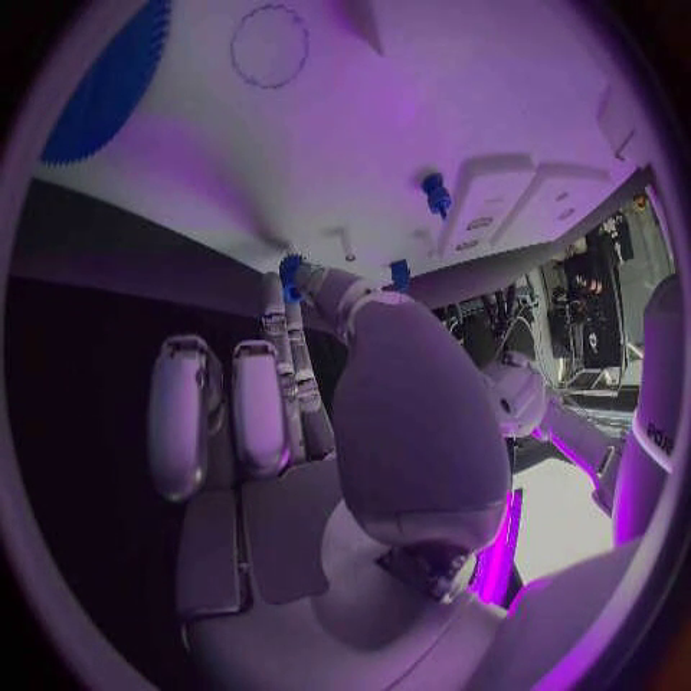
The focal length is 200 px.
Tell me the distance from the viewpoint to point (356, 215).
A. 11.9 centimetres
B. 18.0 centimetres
A
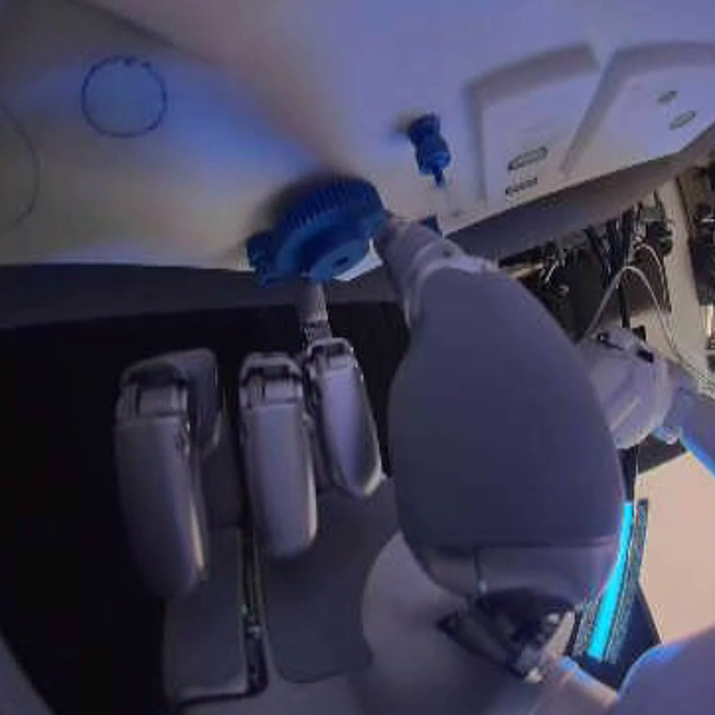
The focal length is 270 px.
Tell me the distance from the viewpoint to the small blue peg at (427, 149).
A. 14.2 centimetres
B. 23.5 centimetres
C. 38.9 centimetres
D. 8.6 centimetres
D
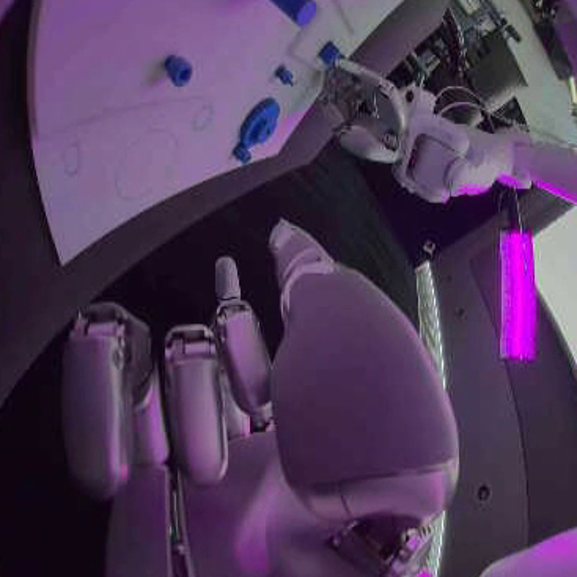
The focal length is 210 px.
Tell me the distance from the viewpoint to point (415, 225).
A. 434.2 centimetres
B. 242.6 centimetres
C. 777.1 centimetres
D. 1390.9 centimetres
B
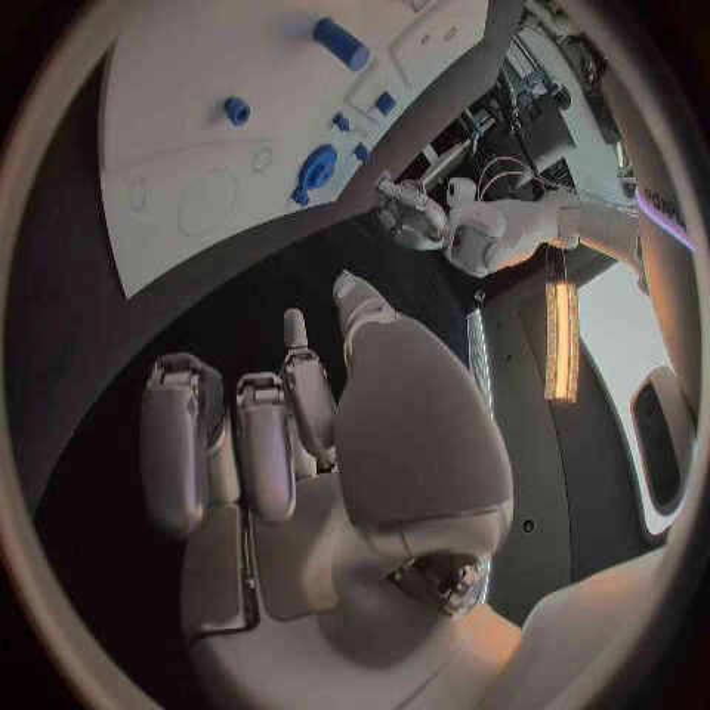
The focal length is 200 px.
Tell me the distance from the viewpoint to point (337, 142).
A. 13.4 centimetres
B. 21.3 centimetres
B
